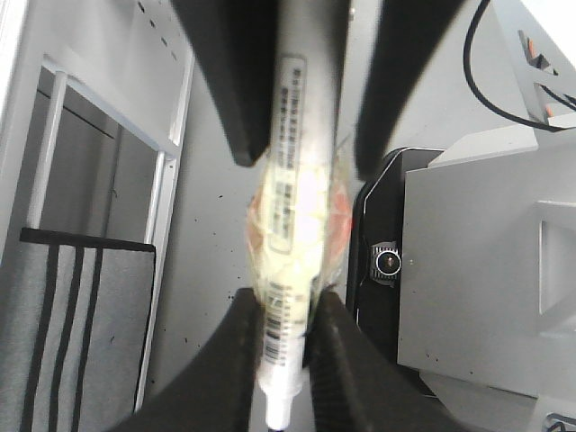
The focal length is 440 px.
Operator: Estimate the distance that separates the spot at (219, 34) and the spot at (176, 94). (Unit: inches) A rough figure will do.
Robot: around 25 in
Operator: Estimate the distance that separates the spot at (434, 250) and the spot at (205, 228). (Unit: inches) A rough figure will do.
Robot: around 22 in
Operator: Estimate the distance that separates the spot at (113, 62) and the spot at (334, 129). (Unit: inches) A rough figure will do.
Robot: around 18 in
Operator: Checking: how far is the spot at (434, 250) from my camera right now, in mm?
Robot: around 740 mm
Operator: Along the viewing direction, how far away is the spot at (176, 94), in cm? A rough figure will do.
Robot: around 68 cm
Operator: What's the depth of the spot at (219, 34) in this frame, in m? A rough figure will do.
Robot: around 0.08 m
